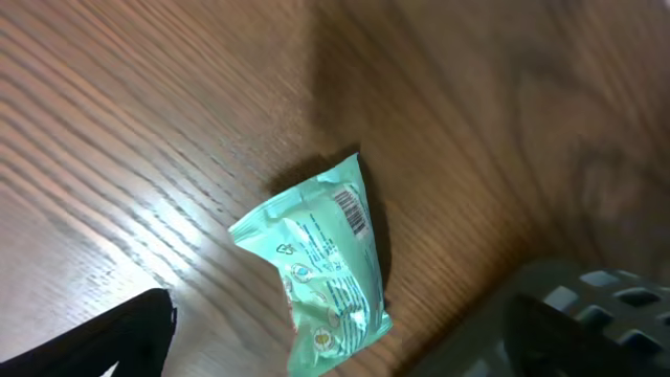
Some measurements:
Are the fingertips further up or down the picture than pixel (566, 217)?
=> Down
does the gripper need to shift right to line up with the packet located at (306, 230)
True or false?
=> False
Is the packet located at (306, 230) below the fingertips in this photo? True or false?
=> False
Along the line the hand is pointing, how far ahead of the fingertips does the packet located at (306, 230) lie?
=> About 8.0 cm
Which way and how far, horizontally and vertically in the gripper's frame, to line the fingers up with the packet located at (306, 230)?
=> 1.5 cm to the left, 2.6 cm down
